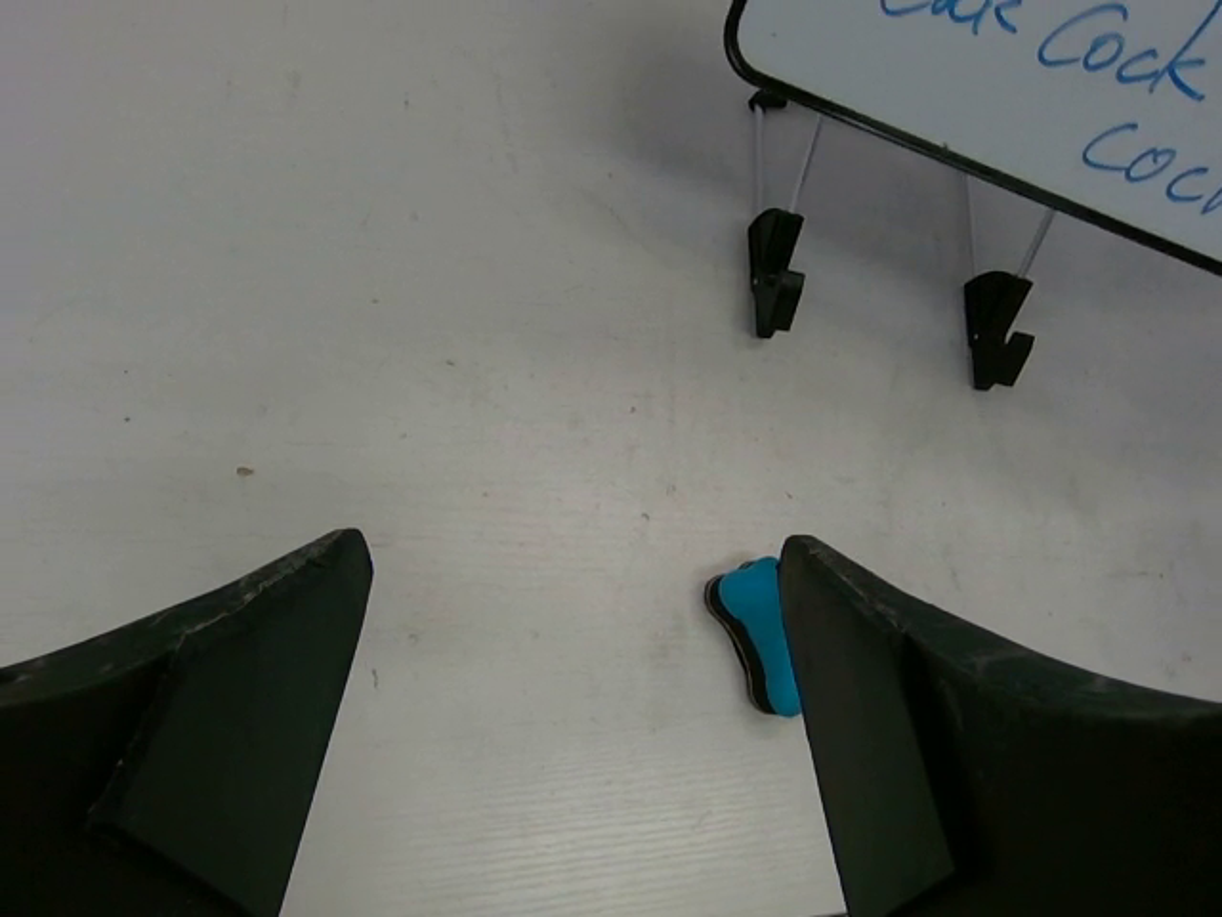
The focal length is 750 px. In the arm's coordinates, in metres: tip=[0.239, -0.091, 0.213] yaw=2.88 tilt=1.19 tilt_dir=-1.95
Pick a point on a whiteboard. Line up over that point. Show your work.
Whiteboard: pixel (1079, 104)
Spot straight below the gripper: (461, 628)
Gap right in the picture ≈ 0.225 m
Gap up in the picture ≈ 0.206 m
Picture right, in the arm's axes = (cos(yaw), sin(yaw)) = (cos(2.88), sin(2.88)) = (-0.966, 0.259)
Picture up, in the arm's axes = (-sin(yaw), cos(yaw)) = (-0.259, -0.966)
Move = gap right × picture right + gap up × picture up = 0.225 × (-0.966, 0.259) + 0.206 × (-0.259, -0.966) = (-0.271, -0.141) m
Goal = tip + move = (0.239, -0.091) + (-0.271, -0.141) = (-0.032, -0.232) m
Length of the move = √((-0.271)² + (-0.141)²) = 0.305 m
Lined up already (within 0.02 m)? 0.305 ≥ 0.02, so no
